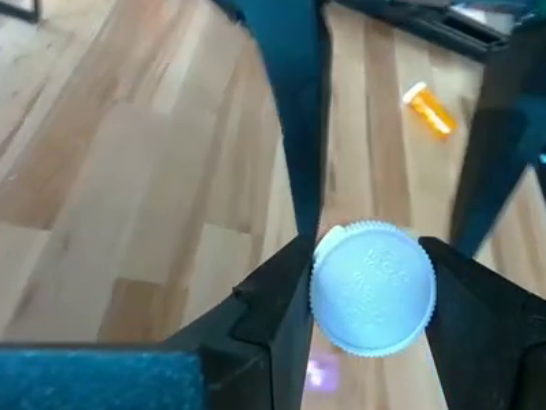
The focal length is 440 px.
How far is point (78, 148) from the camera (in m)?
0.301
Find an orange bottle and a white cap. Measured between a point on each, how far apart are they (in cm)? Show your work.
Orange bottle: pixel (419, 97), depth: about 47.8 cm
White cap: pixel (374, 280), depth: about 9.1 cm
Gap across the image: about 14.0 cm
Depth gap = 47.8 - 9.1 = 38.7 cm
Total distance = sqrt(gap across the image^2 + depth gap^2) = sqrt(14.0^2 + 38.7^2) = 41.2 cm
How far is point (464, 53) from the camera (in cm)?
60.2
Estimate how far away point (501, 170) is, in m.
0.142
